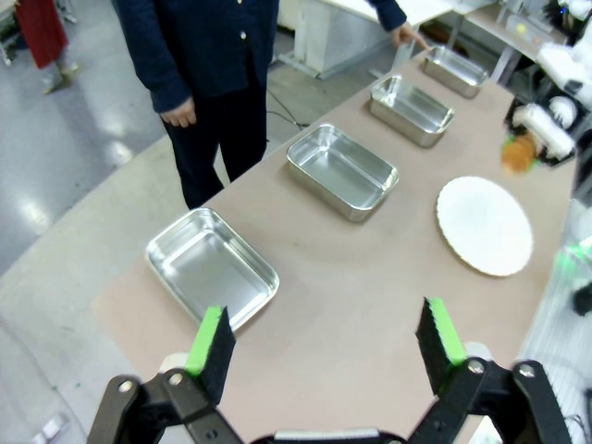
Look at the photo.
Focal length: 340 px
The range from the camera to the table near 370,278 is 52.3 cm.
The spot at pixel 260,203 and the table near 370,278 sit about 22.6 cm from each other.
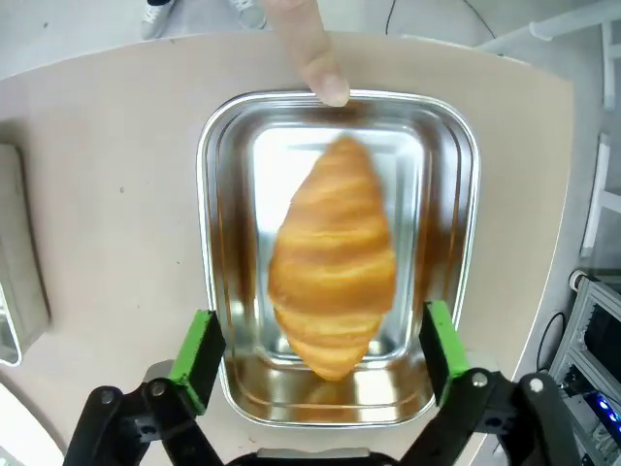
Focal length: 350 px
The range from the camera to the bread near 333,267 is 16.7 cm.
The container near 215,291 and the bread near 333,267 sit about 5.9 cm from each other.
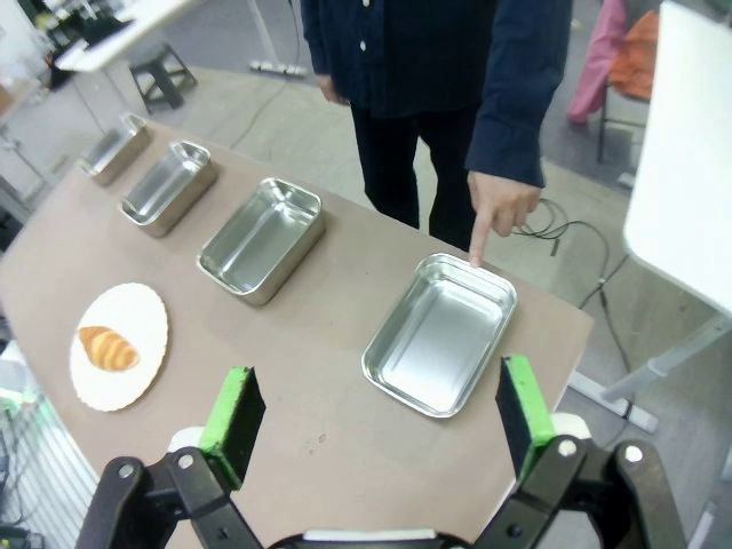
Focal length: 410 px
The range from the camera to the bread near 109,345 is 55.6 cm.
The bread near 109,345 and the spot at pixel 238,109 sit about 215.2 cm from each other.
